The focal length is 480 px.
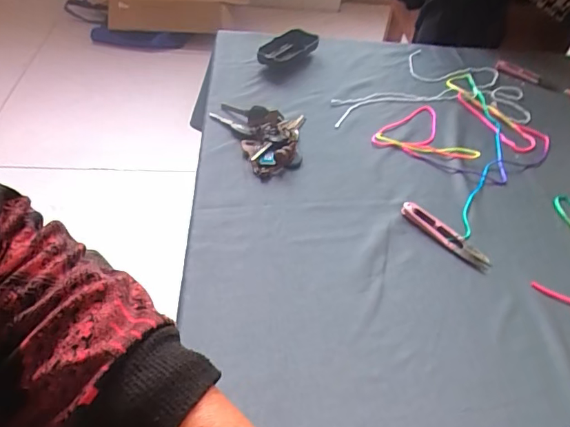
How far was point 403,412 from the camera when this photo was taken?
358 mm

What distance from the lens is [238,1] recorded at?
199.7 centimetres

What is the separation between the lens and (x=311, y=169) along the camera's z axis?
569mm

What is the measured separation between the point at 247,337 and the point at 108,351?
0.165m

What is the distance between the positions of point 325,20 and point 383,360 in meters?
1.949

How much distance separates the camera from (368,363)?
0.384m

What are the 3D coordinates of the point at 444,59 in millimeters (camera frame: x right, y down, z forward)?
(275, -266, 822)

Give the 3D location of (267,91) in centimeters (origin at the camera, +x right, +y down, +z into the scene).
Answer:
(-2.6, -17.9, 69.6)

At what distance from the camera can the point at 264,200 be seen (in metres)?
0.514

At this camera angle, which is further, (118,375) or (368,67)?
(368,67)

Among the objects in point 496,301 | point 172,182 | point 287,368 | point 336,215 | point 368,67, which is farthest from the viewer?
point 172,182

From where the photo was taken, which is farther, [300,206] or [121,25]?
[121,25]

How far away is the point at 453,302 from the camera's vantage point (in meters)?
0.434

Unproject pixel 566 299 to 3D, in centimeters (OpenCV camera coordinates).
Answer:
(26.6, 8.2, 44.9)

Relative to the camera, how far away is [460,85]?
750mm

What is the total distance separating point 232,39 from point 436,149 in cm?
41.3

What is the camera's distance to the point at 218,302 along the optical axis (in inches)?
16.32

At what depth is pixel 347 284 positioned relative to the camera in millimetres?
440

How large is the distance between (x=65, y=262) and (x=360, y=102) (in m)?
0.502

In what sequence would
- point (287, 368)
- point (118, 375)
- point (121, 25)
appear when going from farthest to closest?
point (121, 25) → point (287, 368) → point (118, 375)

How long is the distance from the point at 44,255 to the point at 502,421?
1.116 ft

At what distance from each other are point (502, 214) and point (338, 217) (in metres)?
0.187

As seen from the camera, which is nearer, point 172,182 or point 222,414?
point 222,414
